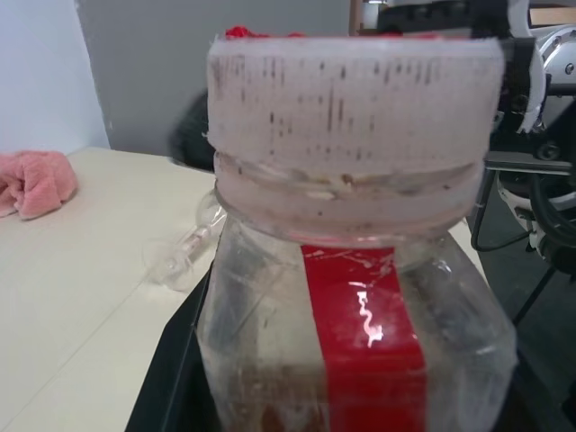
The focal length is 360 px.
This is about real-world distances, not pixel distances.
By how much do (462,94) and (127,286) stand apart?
39.4cm

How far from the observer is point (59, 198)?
0.536 meters

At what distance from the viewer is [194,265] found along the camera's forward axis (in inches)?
16.09

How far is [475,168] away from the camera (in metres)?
0.068

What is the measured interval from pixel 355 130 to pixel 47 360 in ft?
1.178

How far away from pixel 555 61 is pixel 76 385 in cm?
37.7

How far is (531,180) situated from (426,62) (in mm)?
193

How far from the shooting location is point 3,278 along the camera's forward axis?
0.400 meters

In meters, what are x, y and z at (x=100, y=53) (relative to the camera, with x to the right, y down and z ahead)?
(-0.395, -0.343, 0.735)

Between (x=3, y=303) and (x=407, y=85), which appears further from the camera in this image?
(x=3, y=303)

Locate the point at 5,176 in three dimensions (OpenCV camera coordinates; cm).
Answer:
(-40.6, -5.8, 50.2)

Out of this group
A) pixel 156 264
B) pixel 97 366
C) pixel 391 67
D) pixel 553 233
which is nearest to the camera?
pixel 391 67

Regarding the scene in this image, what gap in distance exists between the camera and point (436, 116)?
62 millimetres

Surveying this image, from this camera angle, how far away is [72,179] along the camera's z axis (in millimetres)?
565

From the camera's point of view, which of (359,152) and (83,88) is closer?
(359,152)

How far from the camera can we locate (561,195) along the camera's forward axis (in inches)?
8.14

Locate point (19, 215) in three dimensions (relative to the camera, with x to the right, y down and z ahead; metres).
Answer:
(-0.400, -0.002, 0.519)

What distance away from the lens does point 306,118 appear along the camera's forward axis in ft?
0.206

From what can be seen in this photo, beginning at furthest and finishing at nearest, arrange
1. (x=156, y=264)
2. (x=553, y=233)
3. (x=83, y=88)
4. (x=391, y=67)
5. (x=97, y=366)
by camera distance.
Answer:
(x=83, y=88)
(x=156, y=264)
(x=97, y=366)
(x=553, y=233)
(x=391, y=67)

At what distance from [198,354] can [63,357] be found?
320 mm

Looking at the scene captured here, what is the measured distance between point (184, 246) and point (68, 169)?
28.7 cm

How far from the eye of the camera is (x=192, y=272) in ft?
1.309

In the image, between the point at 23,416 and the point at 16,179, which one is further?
the point at 16,179
